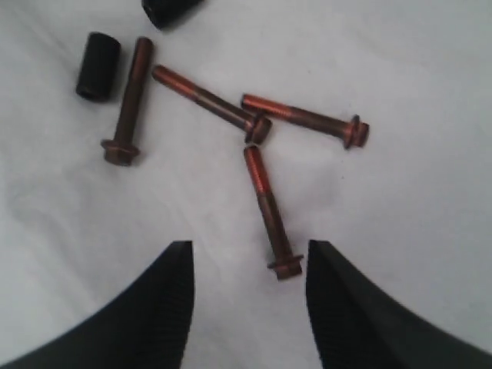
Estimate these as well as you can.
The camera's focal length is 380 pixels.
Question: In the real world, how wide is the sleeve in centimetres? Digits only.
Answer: 1.7

